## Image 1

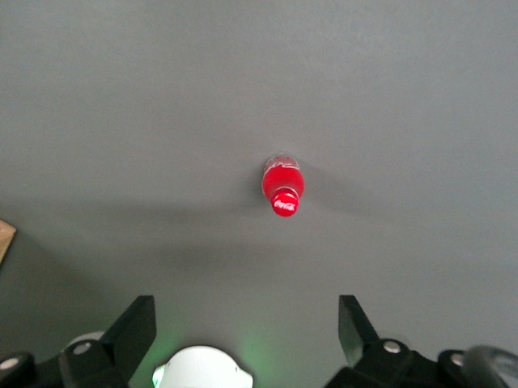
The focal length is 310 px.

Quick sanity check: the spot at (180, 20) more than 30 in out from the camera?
No

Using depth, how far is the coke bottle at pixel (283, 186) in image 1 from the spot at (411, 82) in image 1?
11 in

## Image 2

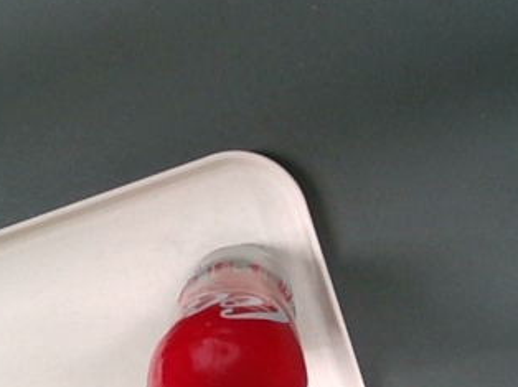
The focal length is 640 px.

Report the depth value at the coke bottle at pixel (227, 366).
6 in

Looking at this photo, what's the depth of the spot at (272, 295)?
8 in

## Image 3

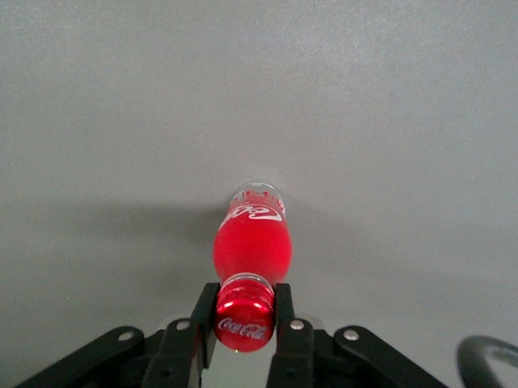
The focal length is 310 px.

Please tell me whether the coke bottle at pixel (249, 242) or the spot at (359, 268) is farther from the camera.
The spot at (359, 268)

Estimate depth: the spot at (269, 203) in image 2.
12 in

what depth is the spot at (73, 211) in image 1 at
20 in

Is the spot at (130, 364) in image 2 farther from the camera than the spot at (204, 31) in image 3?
Yes

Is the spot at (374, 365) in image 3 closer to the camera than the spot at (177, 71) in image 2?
Yes

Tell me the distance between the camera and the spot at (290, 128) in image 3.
11 in

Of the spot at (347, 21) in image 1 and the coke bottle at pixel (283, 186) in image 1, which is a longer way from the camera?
The spot at (347, 21) in image 1

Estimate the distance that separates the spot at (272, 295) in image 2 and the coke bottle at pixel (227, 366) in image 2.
2 in

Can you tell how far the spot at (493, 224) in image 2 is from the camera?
12 in

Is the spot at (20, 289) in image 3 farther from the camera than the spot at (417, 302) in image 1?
No

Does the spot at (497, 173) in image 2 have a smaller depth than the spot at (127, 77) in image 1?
Yes

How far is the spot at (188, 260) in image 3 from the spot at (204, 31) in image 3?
8 in

